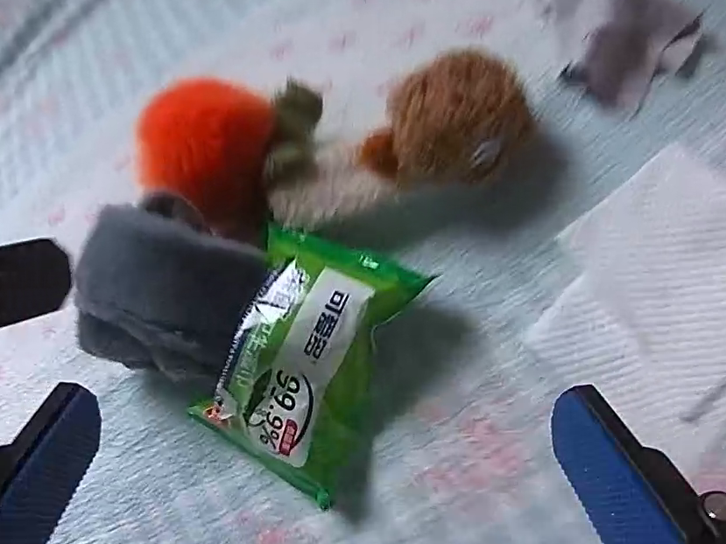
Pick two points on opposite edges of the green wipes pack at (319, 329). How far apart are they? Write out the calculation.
Real size: about 9.2 cm
Opposite edges: (261, 461), (354, 250)
Size in the image = sqrt((354 - 261)^2 + (461 - 250)^2) = 231 px
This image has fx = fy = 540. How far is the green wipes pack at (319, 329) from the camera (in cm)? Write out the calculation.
Distance from the camera = focal length * real size / size in the image = 540 * 9.2 / 231 = 21.5 cm
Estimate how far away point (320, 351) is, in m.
0.197
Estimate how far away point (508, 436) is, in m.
0.195
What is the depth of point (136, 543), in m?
0.227
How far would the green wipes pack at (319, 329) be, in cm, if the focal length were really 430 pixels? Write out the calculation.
Distance from the camera = focal length * real size / size in the image = 430 * 9.2 / 231 = 17.1 cm
